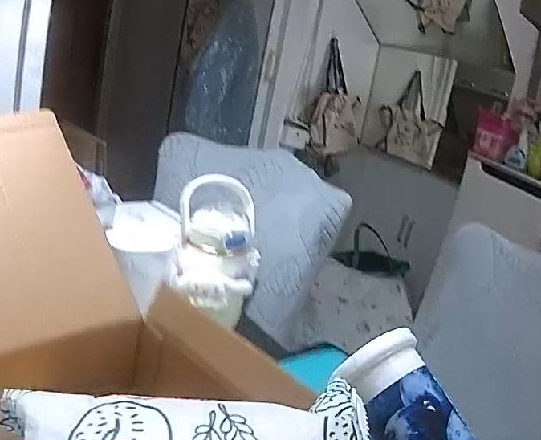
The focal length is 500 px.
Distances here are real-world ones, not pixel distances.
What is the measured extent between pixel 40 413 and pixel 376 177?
2.431m

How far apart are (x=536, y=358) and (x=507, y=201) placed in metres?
1.070

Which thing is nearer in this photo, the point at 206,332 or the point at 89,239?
the point at 206,332

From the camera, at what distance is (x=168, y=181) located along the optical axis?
3.090ft

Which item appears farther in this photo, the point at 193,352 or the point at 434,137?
the point at 434,137

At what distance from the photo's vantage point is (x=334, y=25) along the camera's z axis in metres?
2.114

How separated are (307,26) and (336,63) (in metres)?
0.238

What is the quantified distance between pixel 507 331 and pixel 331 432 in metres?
0.716

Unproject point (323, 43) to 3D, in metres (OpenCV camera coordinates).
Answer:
(0.256, -0.794, 2.106)

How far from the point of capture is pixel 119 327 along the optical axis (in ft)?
1.312

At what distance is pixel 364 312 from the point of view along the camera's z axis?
1805mm

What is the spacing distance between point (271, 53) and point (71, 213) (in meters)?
1.713

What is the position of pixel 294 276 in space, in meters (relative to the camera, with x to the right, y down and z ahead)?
(0.035, 0.082, 0.716)

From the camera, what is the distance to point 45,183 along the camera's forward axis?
1.401ft

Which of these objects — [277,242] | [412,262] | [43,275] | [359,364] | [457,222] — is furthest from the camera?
[412,262]

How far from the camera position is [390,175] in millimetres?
2378

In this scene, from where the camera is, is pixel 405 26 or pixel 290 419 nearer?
pixel 290 419

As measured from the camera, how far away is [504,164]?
168.4cm

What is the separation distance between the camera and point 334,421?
9.3 centimetres

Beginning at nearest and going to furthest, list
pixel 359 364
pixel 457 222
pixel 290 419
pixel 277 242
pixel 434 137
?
pixel 290 419 → pixel 359 364 → pixel 277 242 → pixel 457 222 → pixel 434 137

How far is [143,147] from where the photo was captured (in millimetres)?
3326

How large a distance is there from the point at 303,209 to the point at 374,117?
184.6cm

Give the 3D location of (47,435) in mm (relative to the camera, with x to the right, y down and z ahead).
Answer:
(-40, 38, 77)
